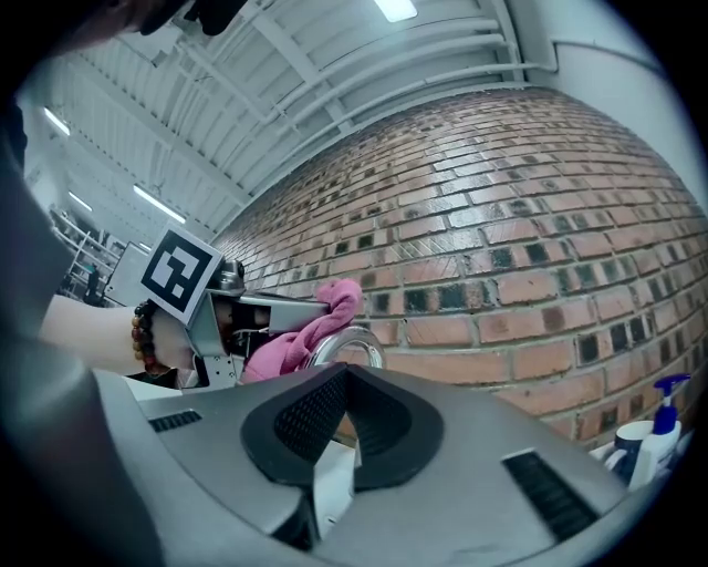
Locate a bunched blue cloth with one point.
Bunched blue cloth not visible.
Locate the cloth and estimate the distance from the camera (centimetres).
295,338, 15 cm
